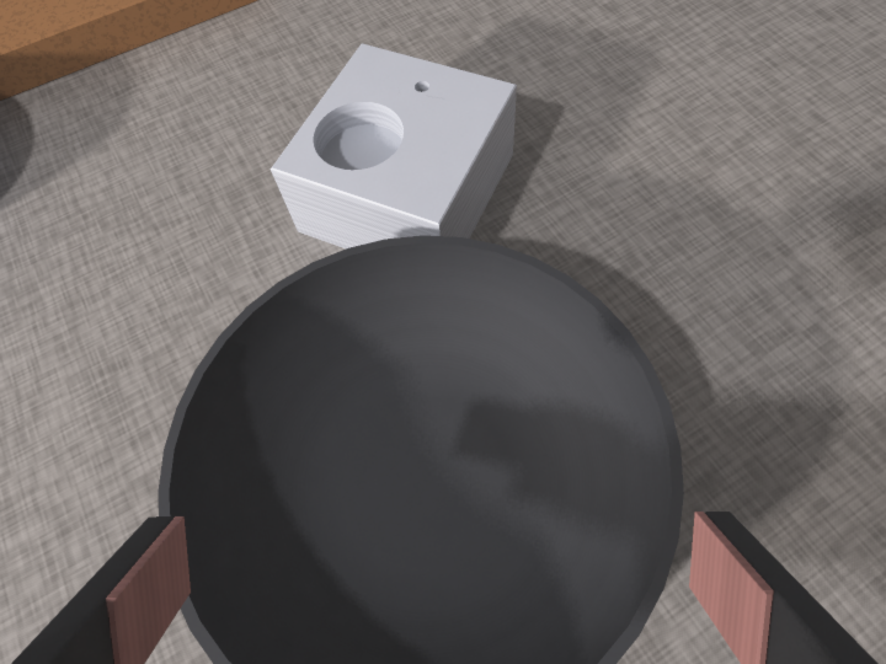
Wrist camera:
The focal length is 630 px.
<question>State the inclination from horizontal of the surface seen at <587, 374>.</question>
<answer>50°.</answer>
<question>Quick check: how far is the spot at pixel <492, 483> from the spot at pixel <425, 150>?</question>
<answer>0.115m.</answer>
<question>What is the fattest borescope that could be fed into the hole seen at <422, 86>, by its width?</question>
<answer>0.006m.</answer>
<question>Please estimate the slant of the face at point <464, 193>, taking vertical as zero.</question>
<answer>1°.</answer>
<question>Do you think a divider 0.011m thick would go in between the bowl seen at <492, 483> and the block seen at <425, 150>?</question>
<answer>No.</answer>
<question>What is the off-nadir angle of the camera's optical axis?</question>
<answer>27°.</answer>
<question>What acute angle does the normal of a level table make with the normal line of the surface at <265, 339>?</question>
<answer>64°.</answer>
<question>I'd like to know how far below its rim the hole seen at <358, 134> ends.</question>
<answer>0.011m.</answer>
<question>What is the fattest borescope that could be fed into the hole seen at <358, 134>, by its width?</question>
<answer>0.032m.</answer>
